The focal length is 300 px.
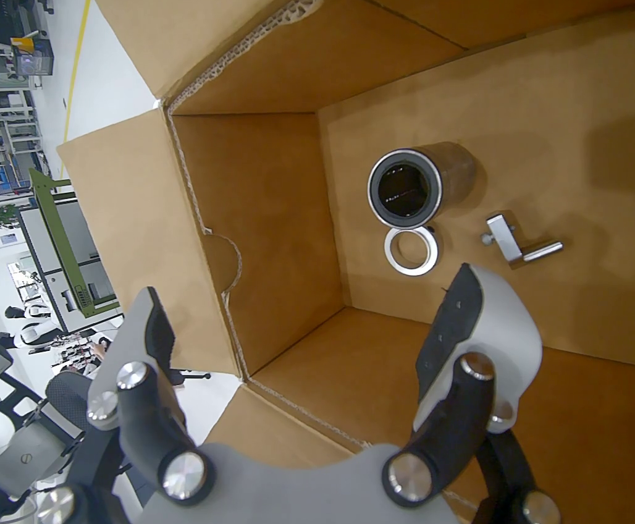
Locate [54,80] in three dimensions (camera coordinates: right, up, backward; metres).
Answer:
(-2.786, 1.926, -2.883)

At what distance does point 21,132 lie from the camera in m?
3.666

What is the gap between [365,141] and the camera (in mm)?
273

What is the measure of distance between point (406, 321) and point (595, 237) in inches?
6.72

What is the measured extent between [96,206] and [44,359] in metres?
5.063

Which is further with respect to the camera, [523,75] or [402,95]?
[402,95]

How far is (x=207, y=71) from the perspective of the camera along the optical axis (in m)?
0.156

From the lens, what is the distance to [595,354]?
8.04 inches

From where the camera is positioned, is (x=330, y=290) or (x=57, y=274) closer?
(x=330, y=290)

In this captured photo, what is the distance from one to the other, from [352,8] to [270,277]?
0.204 metres

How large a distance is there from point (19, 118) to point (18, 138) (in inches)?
10.57

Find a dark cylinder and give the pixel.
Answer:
(420, 183)

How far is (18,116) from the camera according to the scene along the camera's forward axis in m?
3.555

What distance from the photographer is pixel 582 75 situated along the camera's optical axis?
163 mm

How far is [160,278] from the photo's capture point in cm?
24.9

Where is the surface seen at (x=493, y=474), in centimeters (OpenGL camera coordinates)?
(4.8, -5.8, -7.5)

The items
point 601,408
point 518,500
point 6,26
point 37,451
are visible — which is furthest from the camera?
point 6,26

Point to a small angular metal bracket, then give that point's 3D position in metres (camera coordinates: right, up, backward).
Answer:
(515, 245), at (0.134, 0.011, -0.199)

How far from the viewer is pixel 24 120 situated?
361.8 centimetres
